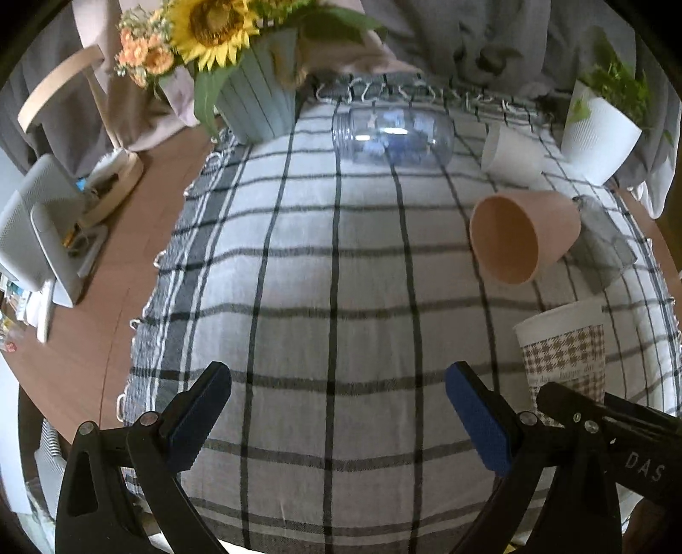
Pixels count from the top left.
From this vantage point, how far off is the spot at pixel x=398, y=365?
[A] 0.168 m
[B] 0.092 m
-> A
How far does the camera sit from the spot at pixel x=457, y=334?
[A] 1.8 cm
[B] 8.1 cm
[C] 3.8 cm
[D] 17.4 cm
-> D
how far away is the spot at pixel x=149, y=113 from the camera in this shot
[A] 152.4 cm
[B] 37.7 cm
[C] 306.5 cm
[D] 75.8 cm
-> B
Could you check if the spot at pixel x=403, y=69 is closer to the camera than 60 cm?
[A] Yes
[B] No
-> A
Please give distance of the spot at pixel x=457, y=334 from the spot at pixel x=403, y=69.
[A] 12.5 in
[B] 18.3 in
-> B
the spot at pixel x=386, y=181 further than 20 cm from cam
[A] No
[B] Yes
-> B
